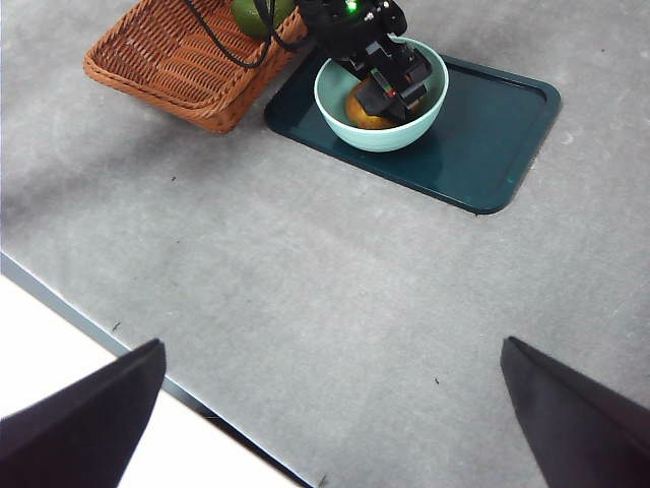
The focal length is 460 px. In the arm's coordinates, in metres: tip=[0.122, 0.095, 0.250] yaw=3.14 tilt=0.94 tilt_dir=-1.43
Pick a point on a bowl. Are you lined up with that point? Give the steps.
Bowl: pixel (332, 85)
Going straight down, the gripper lands at: (396, 459)
Offset right in the image ≈ -0.036 m
Offset up in the image ≈ 0.317 m
Image right, in the arm's axes = (cos(yaw), sin(yaw)) = (cos(3.14), sin(3.14)) = (-1.000, 0.002)
Image up, in the arm's axes = (-sin(yaw), cos(yaw)) = (-0.002, -1.000)
Move = offset right · image right + offset up · image up = -0.036 · (-1.000, 0.002) + 0.317 · (-0.002, -1.000) = (0.035, -0.317) m
Goal = tip + move = (0.122, 0.095) + (0.035, -0.317) = (0.157, -0.222) m
Length of the move = √(0.035² + (-0.317)²) = 0.319 m
Lined up (within 0.02 m)? 0.319 ≥ 0.02, so no
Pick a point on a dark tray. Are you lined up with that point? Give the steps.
Dark tray: pixel (472, 158)
Going straight down, the gripper lands at: (396, 459)
Offset right in the image ≈ 0.088 m
Offset up in the image ≈ 0.252 m
Image right, in the arm's axes = (cos(yaw), sin(yaw)) = (cos(3.14), sin(3.14)) = (-1.000, 0.002)
Image up, in the arm's axes = (-sin(yaw), cos(yaw)) = (-0.002, -1.000)
Move = offset right · image right + offset up · image up = 0.088 · (-1.000, 0.002) + 0.252 · (-0.002, -1.000) = (-0.089, -0.252) m
Goal = tip + move = (0.122, 0.095) + (-0.089, -0.252) = (0.033, -0.157) m
Length of the move = √((-0.089)² + (-0.252)²) = 0.267 m
Lined up (within 0.02 m)? 0.267 ≥ 0.02, so no
